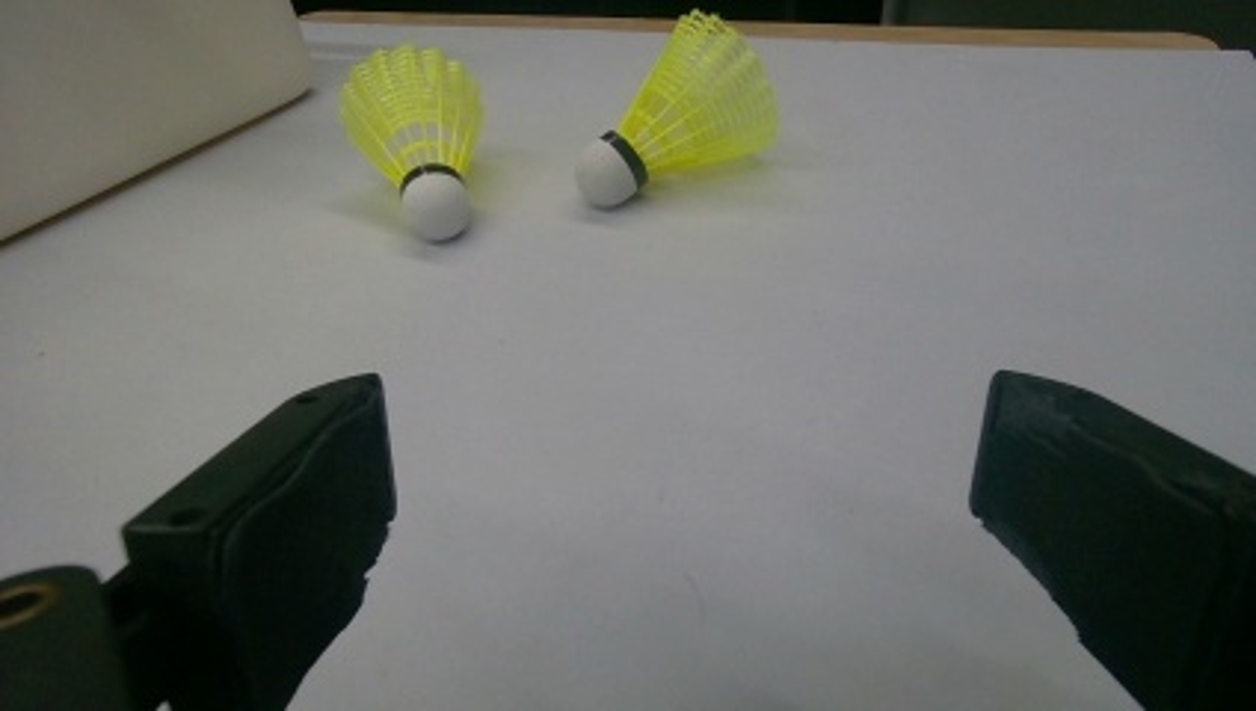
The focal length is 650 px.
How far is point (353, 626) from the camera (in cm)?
14.3
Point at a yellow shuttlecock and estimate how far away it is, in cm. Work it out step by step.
Location: (413, 111)
Edge pixels: (372, 53), (464, 180)
Size in the image = sqrt((464 - 372)^2 + (180 - 53)^2) = 157 px
True size ≈ 6.8 cm
Depth = focal length * true size / size in the image = 650 * 6.8 / 157 = 28.2 cm
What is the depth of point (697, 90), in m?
0.25
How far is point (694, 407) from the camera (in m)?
0.18
